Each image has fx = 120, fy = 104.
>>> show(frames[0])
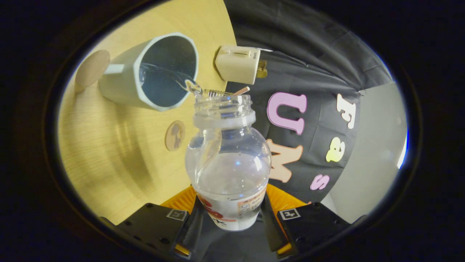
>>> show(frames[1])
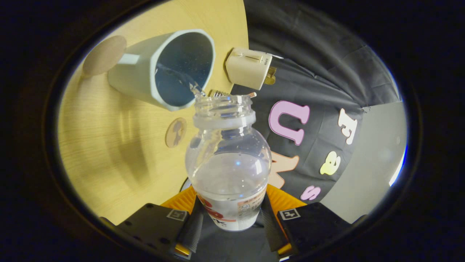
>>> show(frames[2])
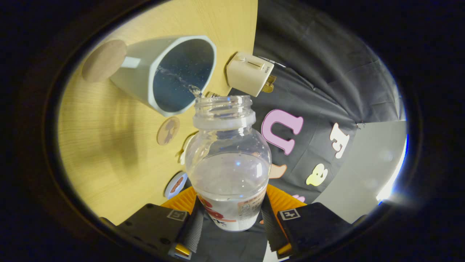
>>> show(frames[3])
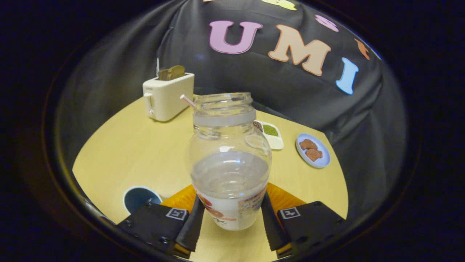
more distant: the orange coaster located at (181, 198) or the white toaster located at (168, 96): The white toaster
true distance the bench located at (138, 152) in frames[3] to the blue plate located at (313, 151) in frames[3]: 64.5 cm
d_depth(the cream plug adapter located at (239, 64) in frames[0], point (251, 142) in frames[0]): 26.4 cm
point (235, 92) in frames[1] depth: 79.2 cm
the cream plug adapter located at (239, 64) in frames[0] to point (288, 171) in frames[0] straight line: 86.0 cm
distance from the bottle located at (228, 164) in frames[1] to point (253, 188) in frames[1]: 2.8 cm
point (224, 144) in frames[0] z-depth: 7.7 cm
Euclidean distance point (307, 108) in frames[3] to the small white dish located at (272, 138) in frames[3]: 41.8 cm
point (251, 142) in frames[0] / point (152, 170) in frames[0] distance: 21.0 cm
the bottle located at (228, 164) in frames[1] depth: 7.6 cm
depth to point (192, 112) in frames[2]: 34.4 cm
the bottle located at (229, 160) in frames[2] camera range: 7.6 cm
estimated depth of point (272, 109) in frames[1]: 79.1 cm
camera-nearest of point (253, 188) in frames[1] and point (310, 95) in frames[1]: Point (253, 188) in frames[1]
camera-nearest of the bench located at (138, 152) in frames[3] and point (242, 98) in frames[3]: Point (242, 98) in frames[3]
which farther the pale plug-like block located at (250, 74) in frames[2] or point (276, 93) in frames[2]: Point (276, 93) in frames[2]
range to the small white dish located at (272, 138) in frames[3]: 43.6 cm
